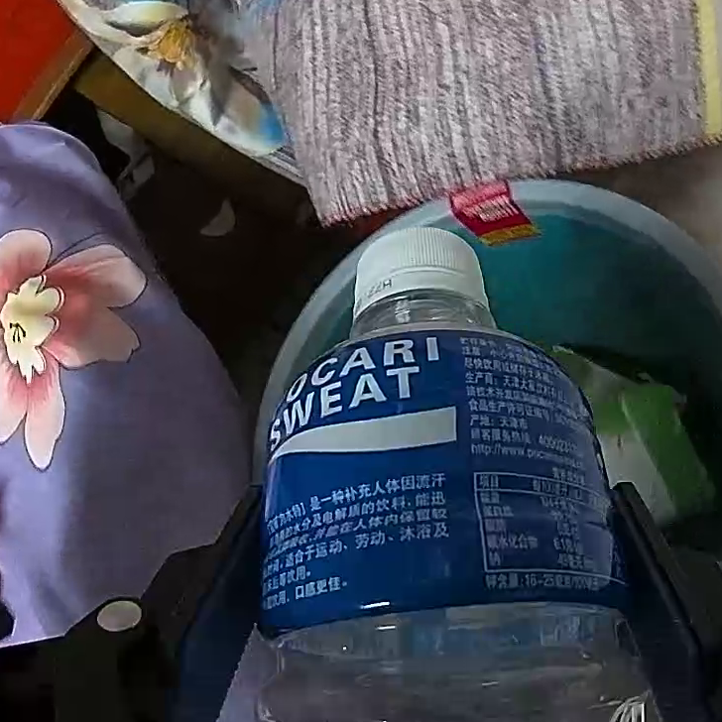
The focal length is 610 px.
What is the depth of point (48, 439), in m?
0.265
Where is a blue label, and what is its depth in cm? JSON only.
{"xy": [436, 472], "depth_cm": 8.4}
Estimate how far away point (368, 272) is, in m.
0.131
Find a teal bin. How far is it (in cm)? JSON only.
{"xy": [612, 284], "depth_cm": 28.4}
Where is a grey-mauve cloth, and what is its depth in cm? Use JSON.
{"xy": [144, 476], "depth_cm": 23.2}
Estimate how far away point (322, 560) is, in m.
0.080
